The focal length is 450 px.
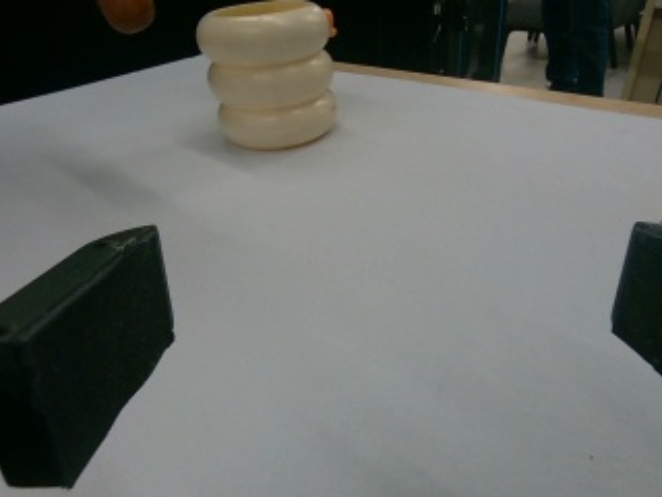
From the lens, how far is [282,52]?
32.8 centimetres

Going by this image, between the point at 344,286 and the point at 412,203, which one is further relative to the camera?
the point at 412,203

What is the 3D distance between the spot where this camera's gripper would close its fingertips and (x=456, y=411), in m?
0.08

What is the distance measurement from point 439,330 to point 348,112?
0.965 ft

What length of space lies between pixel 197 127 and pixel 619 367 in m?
0.39

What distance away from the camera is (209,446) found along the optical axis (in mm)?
160

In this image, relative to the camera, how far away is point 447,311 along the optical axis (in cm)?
20.0

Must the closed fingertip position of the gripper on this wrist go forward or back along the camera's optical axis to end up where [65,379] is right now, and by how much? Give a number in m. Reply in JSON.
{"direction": "back", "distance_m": 0.049}

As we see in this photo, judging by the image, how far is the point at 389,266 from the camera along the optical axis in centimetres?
23.2

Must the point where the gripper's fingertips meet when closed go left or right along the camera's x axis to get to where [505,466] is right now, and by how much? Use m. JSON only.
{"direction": "right", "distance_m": 0.040}

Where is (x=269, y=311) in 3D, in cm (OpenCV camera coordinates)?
(-2.8, 3.0, 21.3)

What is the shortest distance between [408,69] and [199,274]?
1508 mm

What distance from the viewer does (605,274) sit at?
207mm

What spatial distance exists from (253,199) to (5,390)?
253mm

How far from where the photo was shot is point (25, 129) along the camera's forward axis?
1.554 feet

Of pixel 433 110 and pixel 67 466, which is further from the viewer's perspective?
pixel 433 110

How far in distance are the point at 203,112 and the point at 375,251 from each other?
1.024 feet

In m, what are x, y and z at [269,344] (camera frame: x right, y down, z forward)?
(-0.026, 0.041, 0.196)

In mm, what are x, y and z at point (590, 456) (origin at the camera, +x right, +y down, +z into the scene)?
(83, 67, 138)

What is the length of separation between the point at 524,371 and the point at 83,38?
82.0 cm

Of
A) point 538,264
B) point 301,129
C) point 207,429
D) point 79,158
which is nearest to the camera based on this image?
point 207,429

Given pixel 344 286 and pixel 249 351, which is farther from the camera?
pixel 344 286

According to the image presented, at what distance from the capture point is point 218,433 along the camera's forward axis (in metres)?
0.16

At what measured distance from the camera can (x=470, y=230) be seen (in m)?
0.25

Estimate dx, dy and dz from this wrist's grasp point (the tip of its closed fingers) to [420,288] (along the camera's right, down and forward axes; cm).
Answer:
(2.8, 1.3, 10.3)

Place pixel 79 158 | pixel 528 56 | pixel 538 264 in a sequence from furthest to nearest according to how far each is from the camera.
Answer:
1. pixel 528 56
2. pixel 79 158
3. pixel 538 264

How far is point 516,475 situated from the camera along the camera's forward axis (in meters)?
0.14
